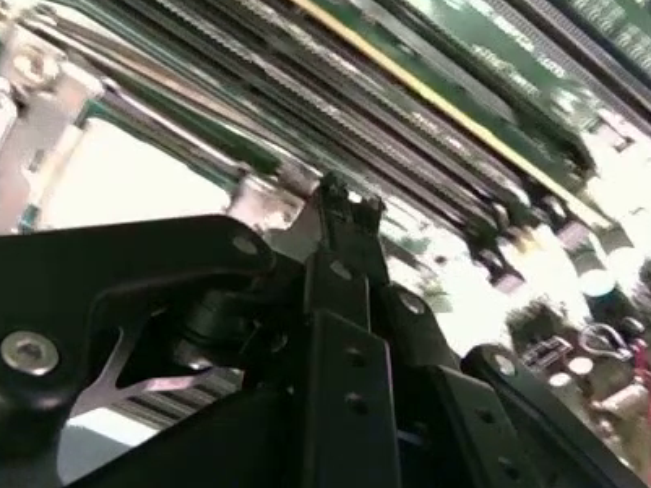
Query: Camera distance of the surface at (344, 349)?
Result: 9.3 centimetres
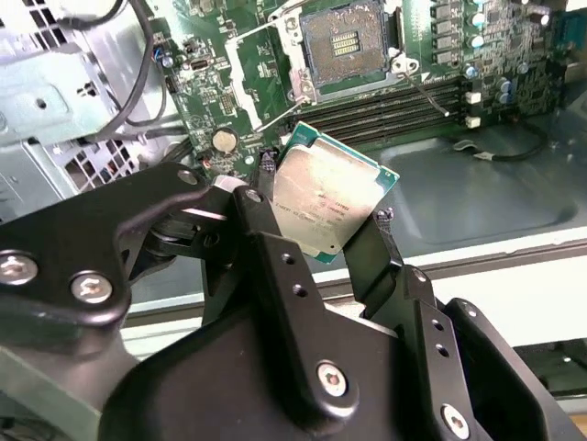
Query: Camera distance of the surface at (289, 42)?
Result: 26.3 centimetres
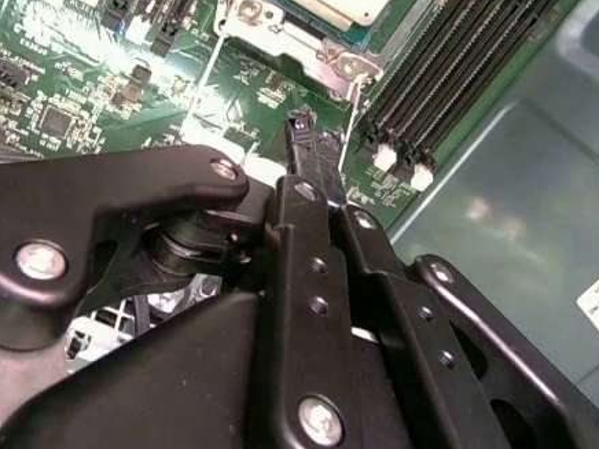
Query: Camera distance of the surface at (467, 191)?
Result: 24.0 centimetres
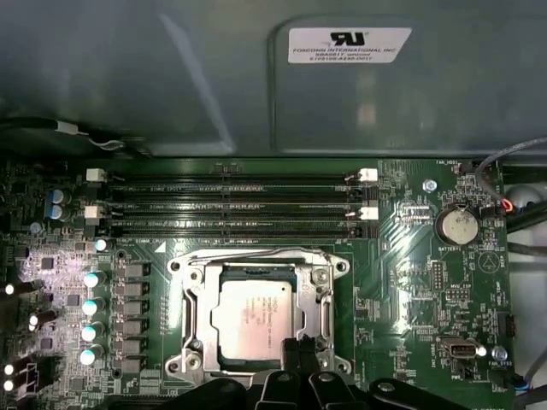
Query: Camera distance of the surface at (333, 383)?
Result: 10.6 centimetres
